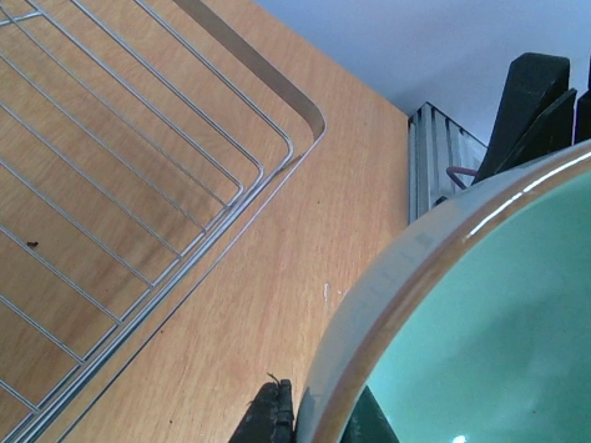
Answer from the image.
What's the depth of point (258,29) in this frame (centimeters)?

That's 57.9 cm.

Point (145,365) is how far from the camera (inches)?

Looks like 11.2 in.

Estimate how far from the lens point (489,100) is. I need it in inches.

Point (489,100) sits about 28.3 in away.

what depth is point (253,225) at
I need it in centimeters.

It's 39.8 cm away.

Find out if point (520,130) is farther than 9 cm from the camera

Yes

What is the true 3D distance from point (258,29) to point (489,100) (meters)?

Roughly 0.362 m.

